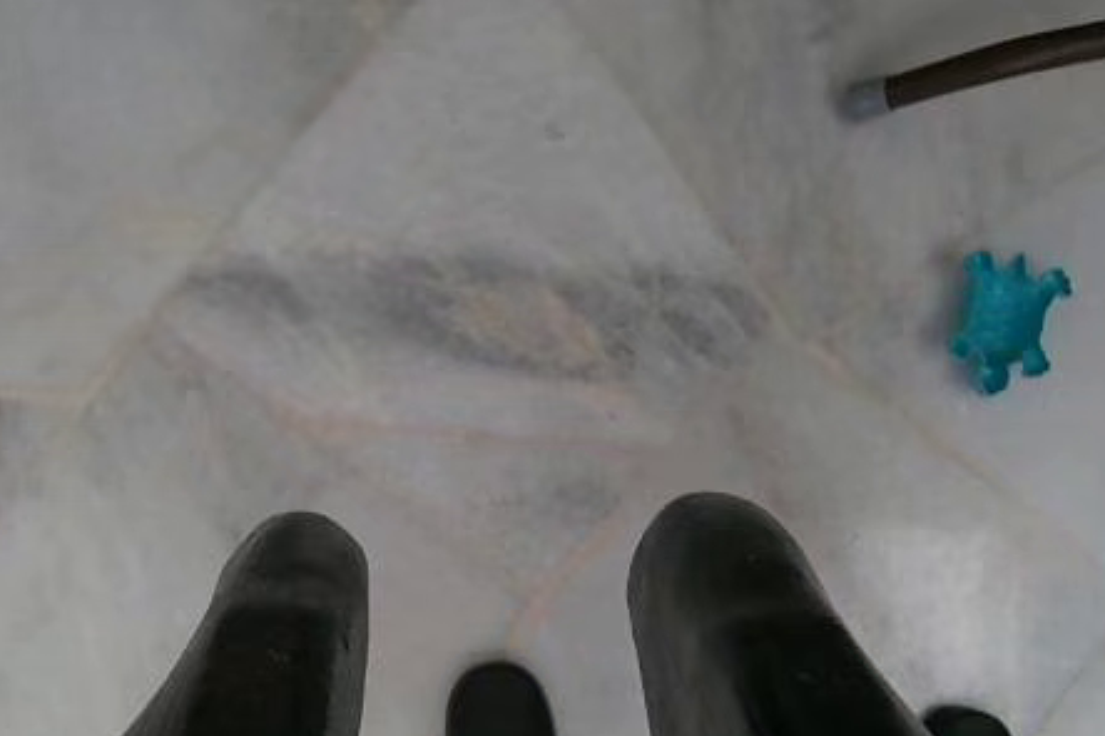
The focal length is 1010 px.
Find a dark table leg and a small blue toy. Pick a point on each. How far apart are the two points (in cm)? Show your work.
Dark table leg: at (1051, 58), depth ≈ 58.0 cm
Small blue toy: at (1006, 317), depth ≈ 64.4 cm
Gap across the image ≈ 14.0 cm
Depth gap = 64.4 − 58.0 = 6.4 cm
Straight-line distance = √(gap across the image² + depth gap²) = √(14.0² + 6.4²) = 15.4 cm
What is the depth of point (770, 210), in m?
0.665
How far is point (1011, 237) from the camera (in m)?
0.662
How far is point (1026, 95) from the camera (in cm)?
66.6
